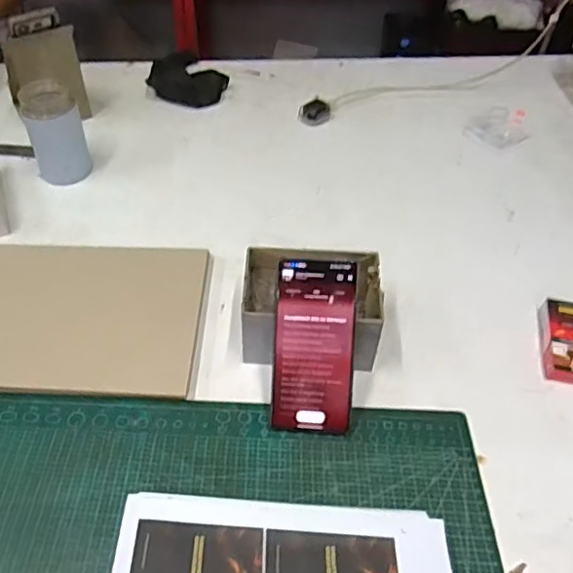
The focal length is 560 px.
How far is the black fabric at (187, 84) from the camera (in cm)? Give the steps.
Edge pixels: (146, 80), (229, 80)
Physical size across the line of sight ≈ 15.1 cm
Apparent size = 229 - 146 = 83 px
Distance from the camera = focal length * physical size / apparent size = 560 * 15.1 / 83 = 101.9 cm
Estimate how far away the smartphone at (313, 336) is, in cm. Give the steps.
Edge pixels: (317, 260), (310, 431)
Physical size across the line of sight ≈ 15.9 cm
Apparent size = sqrt((317 - 310)^2 + (431 - 260)^2) = 171 px
Distance from the camera = focal length * physical size / apparent size = 560 * 15.9 / 171 = 52.1 cm
